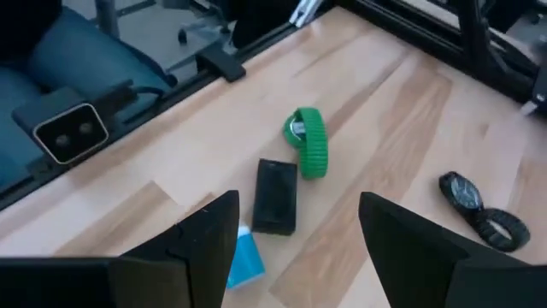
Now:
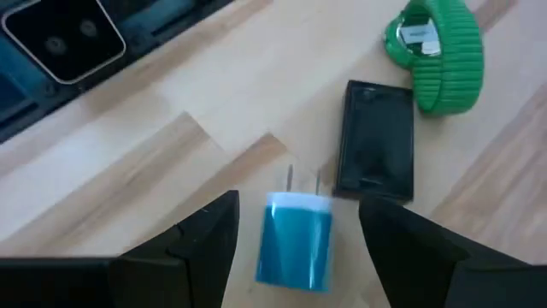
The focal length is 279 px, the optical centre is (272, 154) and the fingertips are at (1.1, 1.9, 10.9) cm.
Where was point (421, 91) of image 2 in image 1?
[302, 165]
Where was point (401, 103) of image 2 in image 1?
[290, 172]
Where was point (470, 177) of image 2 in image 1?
[330, 215]
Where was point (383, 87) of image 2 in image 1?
[280, 163]
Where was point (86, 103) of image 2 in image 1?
[73, 177]
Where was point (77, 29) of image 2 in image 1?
[78, 128]
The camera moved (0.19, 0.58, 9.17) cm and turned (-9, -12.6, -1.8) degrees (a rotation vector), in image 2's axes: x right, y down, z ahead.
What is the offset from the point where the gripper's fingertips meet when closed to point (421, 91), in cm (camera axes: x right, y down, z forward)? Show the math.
In image 1: (302, 165)
Lens distortion: small
With the camera's turn undone = (302, 165) rotated by (9, 12.6, 1.8) degrees = (367, 122)
Shift in x = 367 − 421 = -54 px
Pixels from centre = 367 − 272 = 95 px
Depth = (focal length × move right − pixels from centre × move ahead) / shift = (279 × 0.19 − 95 × 9.17) / (-54) = (53.01 − 871.15) / (-54) = -818.14 / (-54) = 15.2 cm
Right of the camera = (x − centre x) × depth / focal length = (421 − 272) × 15.2 / 279 = 8.1 cm
Down from the camera = (y − centre y) × depth / focal length = (91 − 154) × 15.2 / 279 = -3.4 cm
Offset = (right, down, depth) − fingertips = (8.1, -3.4, 15.2) − (1.1, 1.9, 10.9) = (7.0, -5.3, 4.3) cm
Between the fingers? no
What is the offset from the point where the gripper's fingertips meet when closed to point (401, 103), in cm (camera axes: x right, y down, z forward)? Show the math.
In image 1: (290, 172)
Lens distortion: small
With the camera's turn undone = (290, 172) rotated by (9, 12.6, 1.8) degrees = (354, 129)
Shift in x = 354 − 401 = -47 px
Pixels from centre = 354 − 272 = 82 px
Depth = (focal length × move right − pixels from centre × move ahead) / shift = (279 × 0.19 − 82 × 9.17) / (-47) = (53.01 − 751.94) / (-47) = -698.93 / (-47) = 14.9 cm
Right of the camera = (x − centre x) × depth / focal length = (401 − 272) × 14.9 / 279 = 6.9 cm
Down from the camera = (y − centre y) × depth / focal length = (103 − 154) × 14.9 / 279 = -2.7 cm
Offset = (right, down, depth) − fingertips = (6.9, -2.7, 14.9) − (1.1, 1.9, 10.9) = (5.8, -4.6, 4.0) cm
Between the fingers? no
